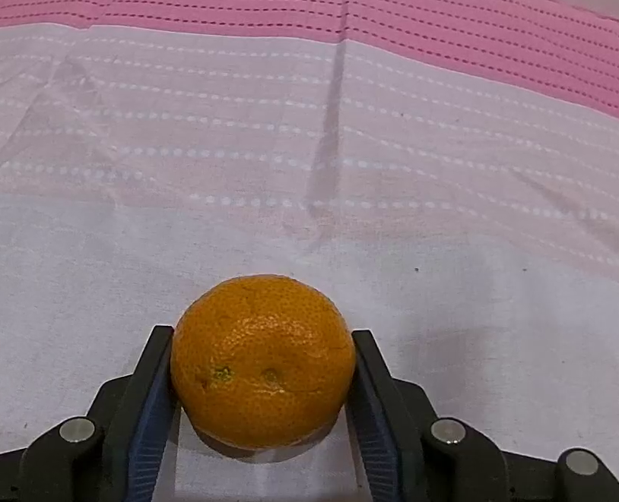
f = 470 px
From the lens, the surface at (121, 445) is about 72 mm away.
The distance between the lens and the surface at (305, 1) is 256 mm.
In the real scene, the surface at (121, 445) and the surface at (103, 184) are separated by 110 mm, point to point.
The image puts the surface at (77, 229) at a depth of 143 mm.
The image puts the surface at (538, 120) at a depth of 212 mm.
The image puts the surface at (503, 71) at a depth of 236 mm.
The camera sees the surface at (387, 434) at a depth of 81 mm.
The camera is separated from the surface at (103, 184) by 155 mm.
